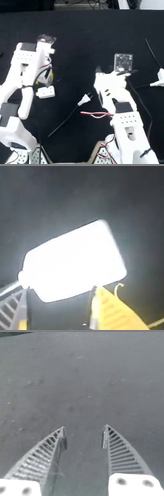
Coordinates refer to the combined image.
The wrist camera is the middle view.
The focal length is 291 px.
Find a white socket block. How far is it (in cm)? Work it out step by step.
Location: (73, 261)
Opposite edges: (59, 236), (81, 293)
Size in the image = sqrt((81 - 59)^2 + (293 - 236)^2) = 61 px
Physical size ≈ 3.2 cm
Depth = focal length * physical size / size in the image = 291 * 3.2 / 61 = 15.3 cm
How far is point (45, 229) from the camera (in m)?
0.160
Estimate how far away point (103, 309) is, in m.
0.114
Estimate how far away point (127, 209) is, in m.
0.156
